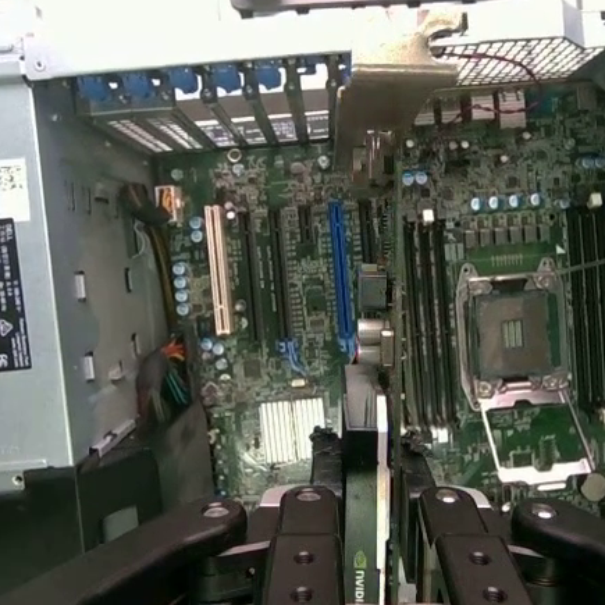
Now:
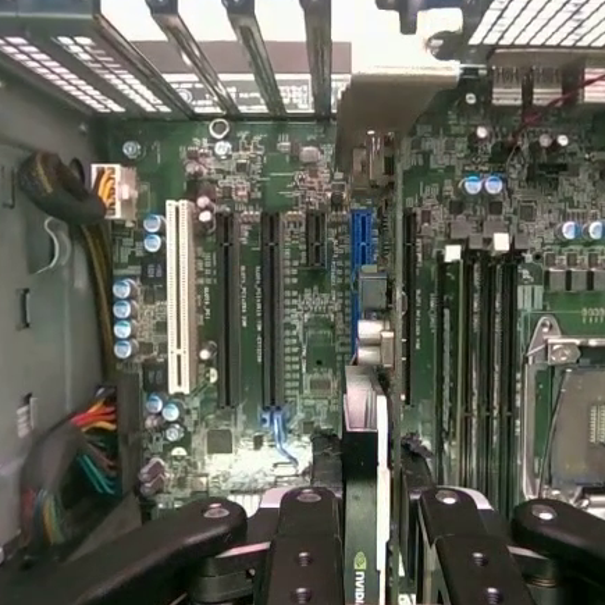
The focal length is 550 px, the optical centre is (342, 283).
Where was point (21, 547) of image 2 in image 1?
[141, 423]
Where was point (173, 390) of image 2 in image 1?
[219, 332]
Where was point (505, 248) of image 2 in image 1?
[431, 219]
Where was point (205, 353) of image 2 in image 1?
[238, 307]
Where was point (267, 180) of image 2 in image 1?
[269, 187]
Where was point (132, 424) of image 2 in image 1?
[194, 358]
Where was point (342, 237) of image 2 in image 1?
[324, 221]
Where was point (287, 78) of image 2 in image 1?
[277, 117]
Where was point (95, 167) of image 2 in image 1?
[157, 188]
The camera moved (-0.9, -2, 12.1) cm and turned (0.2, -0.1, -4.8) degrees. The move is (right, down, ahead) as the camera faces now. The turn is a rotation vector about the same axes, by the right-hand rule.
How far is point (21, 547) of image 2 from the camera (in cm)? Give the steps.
Same point in image 1: (141, 423)
Lens distortion: small
Without the rotation = (141, 423) rotated by (-0.2, 0.1, 4.8) degrees = (131, 408)
Disparity in y = 408 - 547 = -139 px
Pixels from centre = 408 - 283 = 125 px
Depth = (focal length * move down - pixels from centre * move ahead) / disparity = (550 * (-2) - 125 * 12.1) / (-139) = (-1100 - 1512.5) / (-139) = -2612.5 / (-139) = 18.8 cm
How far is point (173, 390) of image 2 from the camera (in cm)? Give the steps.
Same point in image 1: (219, 332)
Lens distortion: small
Without the rotation = (219, 332) rotated by (-0.2, 0.1, 4.8) degrees = (216, 323)
Disparity in y = 323 - 390 = -67 px
Pixels from centre = 323 - 283 = 40 px
Depth = (focal length * move down - pixels from centre * move ahead) / disparity = (550 * (-2) - 40 * 12.1) / (-67) = (-1100 - 484) / (-67) = -1584 / (-67) = 23.6 cm
